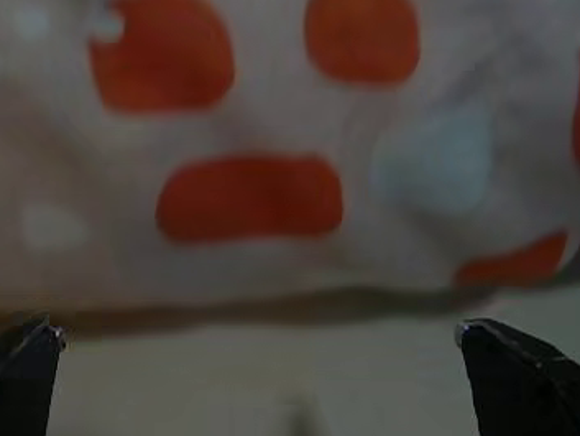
Okay, how far behind the spot at column 212, row 41 does the spot at column 382, row 362 sit in centimeters? Format: JSON
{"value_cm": 7.5}
Okay, how far behind the spot at column 225, row 208 does the spot at column 391, row 270 sit in centimeters? Format: JSON
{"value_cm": 2.8}
Let me know the depth of the spot at column 250, row 287. Use centimeters. Format: JSON
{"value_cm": 16.2}
Tell me how far into the scene the spot at column 263, row 394 sits, measured from the camera. Use centimeters. Format: JSON
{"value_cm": 18.6}
